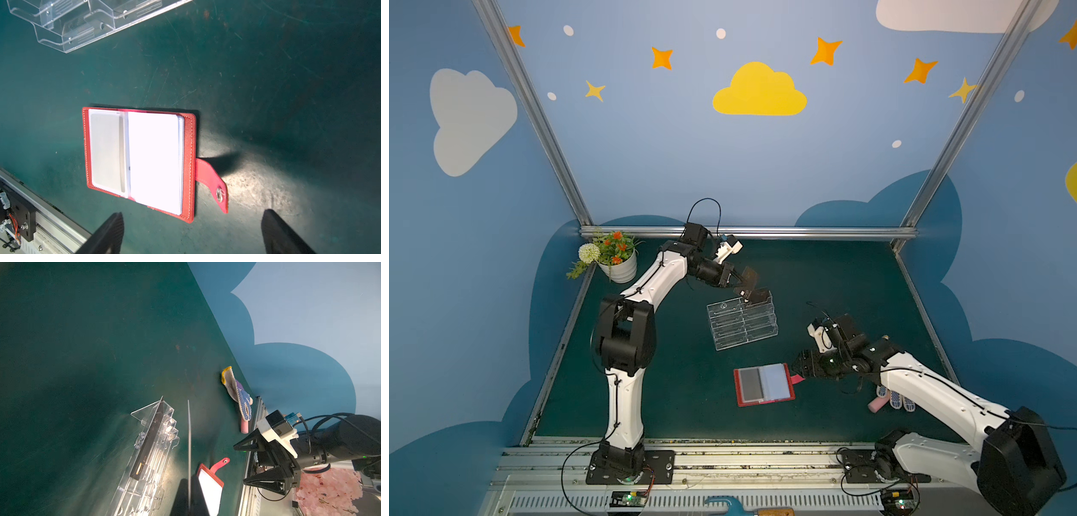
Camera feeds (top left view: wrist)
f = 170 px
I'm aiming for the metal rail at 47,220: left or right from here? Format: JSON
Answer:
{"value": "left"}
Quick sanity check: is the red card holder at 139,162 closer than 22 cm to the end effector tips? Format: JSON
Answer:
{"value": true}
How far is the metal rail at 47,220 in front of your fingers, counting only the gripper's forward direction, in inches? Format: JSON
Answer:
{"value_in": 5.8}
